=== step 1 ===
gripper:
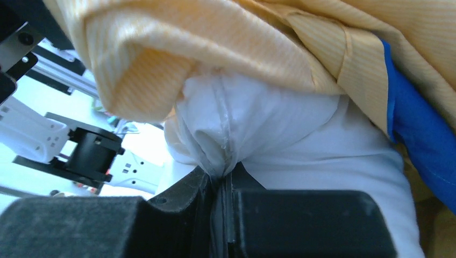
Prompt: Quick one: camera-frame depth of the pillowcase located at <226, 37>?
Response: 8.7 centimetres

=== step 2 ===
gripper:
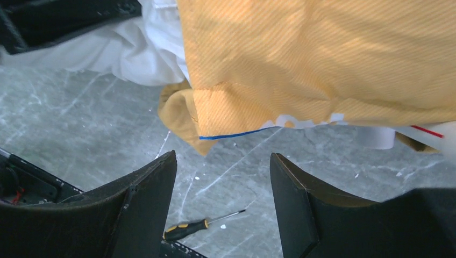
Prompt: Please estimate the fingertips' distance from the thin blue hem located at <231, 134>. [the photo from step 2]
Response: 3.2 centimetres

